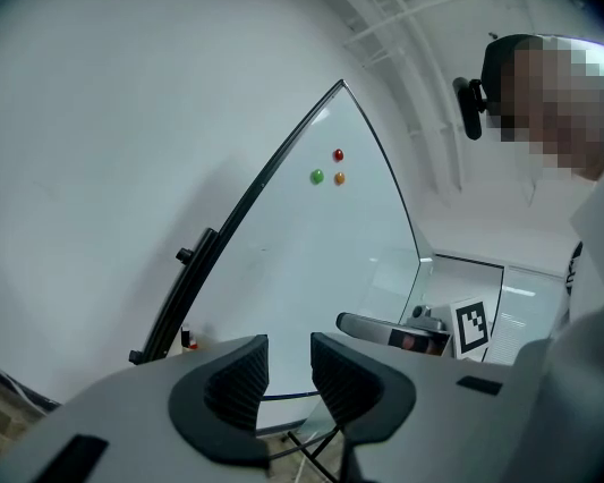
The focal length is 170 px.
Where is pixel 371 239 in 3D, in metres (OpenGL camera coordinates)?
(0.235, 0.008, -0.567)

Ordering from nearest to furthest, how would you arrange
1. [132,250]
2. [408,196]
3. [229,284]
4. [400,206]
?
[132,250] < [229,284] < [400,206] < [408,196]

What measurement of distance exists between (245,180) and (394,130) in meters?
2.040

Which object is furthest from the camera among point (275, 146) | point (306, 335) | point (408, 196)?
point (408, 196)

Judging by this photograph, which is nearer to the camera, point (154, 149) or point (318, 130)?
point (154, 149)

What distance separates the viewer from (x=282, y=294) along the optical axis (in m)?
0.346

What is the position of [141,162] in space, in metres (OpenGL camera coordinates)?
(-0.224, 0.119, -0.173)

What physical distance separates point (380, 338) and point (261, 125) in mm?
376

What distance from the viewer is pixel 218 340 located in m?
0.260

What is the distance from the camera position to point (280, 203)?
323 mm

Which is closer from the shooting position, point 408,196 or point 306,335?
point 306,335

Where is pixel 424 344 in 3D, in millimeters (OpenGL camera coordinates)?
(133, -105, -145)

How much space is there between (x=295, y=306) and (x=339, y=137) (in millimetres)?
441

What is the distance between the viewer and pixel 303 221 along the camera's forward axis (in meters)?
0.363

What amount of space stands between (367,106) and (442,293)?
2433 millimetres

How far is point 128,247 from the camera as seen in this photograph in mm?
173

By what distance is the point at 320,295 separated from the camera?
424mm

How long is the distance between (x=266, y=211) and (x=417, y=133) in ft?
8.563

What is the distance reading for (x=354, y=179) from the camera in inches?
18.57

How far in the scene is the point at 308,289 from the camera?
1.293 ft

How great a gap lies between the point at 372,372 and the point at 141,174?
0.321 m

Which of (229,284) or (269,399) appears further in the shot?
(269,399)

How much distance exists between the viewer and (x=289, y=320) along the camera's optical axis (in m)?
0.366
